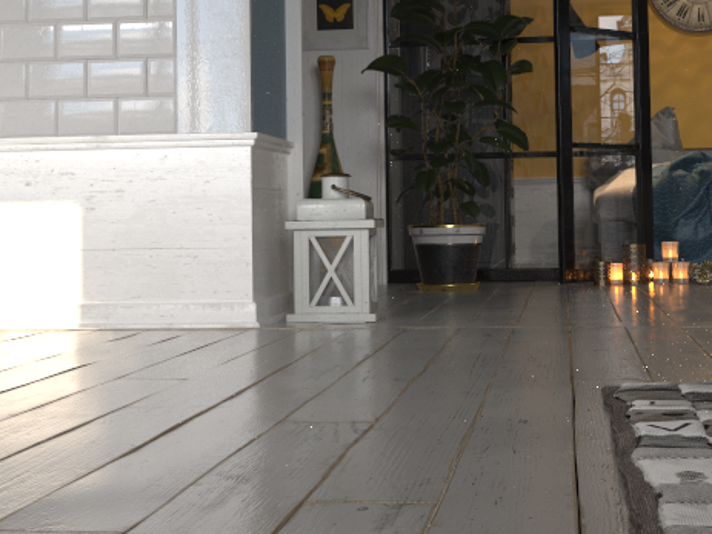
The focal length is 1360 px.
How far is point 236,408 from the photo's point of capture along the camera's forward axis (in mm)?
2420

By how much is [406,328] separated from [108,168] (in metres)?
1.06

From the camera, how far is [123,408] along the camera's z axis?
2427mm

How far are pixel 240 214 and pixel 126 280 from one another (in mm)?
414

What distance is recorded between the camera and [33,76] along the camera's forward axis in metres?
4.24

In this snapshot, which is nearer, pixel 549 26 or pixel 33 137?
pixel 33 137

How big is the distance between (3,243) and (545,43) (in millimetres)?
3380

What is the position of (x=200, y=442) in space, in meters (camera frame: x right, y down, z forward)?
(-0.23, 0.26, 2.06)

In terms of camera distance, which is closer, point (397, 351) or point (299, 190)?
point (397, 351)

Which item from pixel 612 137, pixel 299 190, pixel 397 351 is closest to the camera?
pixel 397 351

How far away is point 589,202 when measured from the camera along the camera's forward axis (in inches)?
254

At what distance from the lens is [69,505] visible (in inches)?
63.4

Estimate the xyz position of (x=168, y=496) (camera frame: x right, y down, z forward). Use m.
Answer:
(-0.22, 0.27, 1.66)

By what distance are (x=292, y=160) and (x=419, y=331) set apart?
41.2 inches

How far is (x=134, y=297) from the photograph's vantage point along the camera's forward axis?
4.24 m

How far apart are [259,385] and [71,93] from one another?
1.80 metres

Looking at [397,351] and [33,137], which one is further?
[33,137]

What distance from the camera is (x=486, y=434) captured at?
2.06 meters

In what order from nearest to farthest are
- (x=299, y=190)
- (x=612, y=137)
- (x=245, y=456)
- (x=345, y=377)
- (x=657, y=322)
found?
(x=245, y=456) < (x=345, y=377) < (x=657, y=322) < (x=299, y=190) < (x=612, y=137)

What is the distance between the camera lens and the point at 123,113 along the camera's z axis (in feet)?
13.8

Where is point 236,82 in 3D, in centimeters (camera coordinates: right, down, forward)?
(-37, -57, 414)

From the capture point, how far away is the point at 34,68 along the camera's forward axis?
4.24 metres

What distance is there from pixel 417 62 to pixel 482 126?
47cm
